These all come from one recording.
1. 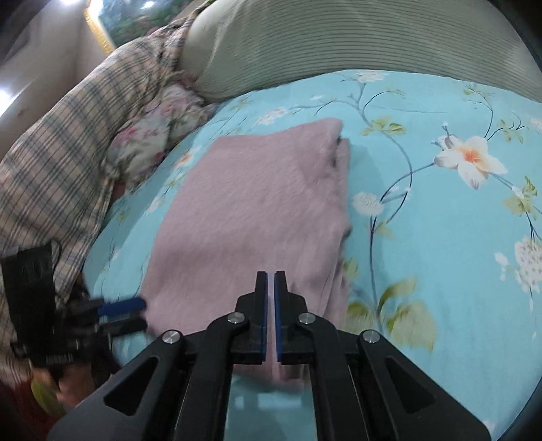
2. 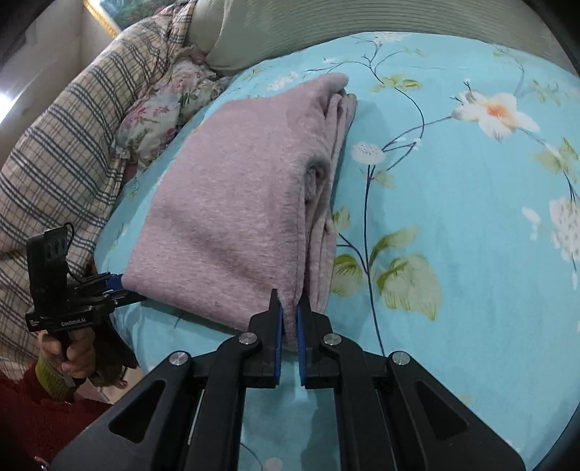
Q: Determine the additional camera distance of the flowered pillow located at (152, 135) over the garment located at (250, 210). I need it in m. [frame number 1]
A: 0.344
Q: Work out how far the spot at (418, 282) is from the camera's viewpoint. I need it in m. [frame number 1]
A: 0.132
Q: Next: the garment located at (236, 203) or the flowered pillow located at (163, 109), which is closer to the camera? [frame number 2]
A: garment
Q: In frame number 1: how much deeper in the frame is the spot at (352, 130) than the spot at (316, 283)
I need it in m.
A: 0.148
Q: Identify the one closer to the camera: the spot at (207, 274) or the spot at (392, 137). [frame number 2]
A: spot at (207, 274)
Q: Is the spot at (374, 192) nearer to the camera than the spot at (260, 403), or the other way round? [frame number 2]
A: spot at (260, 403)
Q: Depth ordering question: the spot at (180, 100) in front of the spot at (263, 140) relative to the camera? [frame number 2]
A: no
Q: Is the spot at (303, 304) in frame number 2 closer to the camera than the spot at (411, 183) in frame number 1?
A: yes
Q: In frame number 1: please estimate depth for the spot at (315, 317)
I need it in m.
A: 0.079
